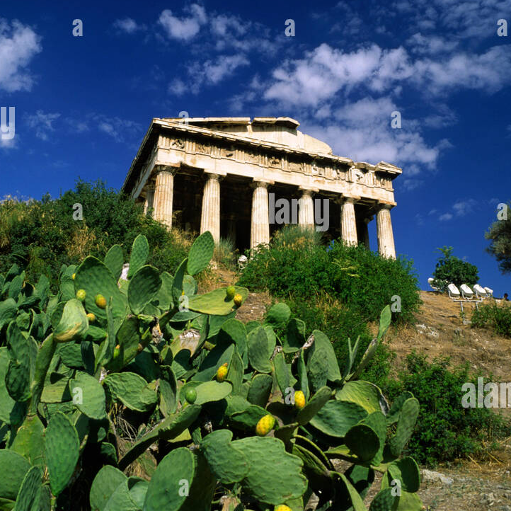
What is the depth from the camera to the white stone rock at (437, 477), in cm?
490.2
